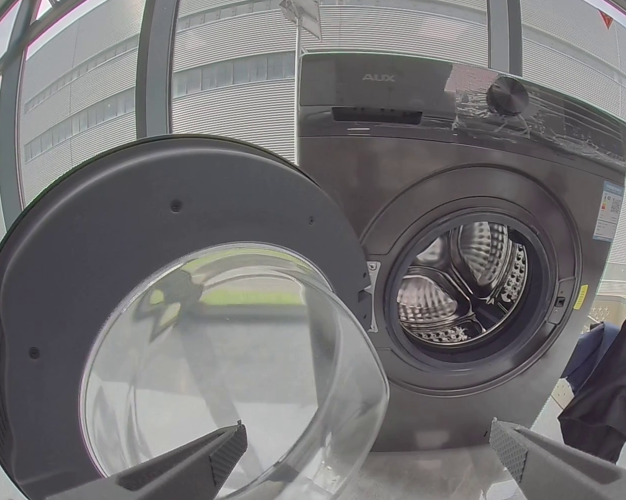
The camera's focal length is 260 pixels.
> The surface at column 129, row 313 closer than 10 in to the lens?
yes
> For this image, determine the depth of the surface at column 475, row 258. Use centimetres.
That's 64.9 cm.
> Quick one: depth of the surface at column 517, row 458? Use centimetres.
Close to 5.2 cm.
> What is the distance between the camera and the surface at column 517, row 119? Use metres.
0.287 m, roughly.
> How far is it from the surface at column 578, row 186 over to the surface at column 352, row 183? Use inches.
Roughly 14.9 in in a straight line.
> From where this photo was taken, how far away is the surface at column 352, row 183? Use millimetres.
366 mm from the camera.
